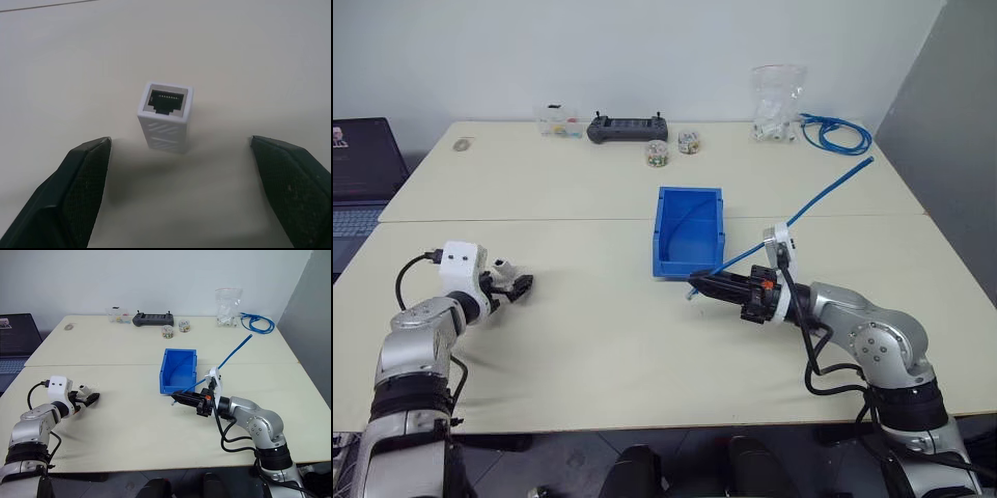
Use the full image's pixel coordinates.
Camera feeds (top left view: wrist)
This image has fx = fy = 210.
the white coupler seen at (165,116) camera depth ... 77 millimetres
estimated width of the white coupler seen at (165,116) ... 19 millimetres
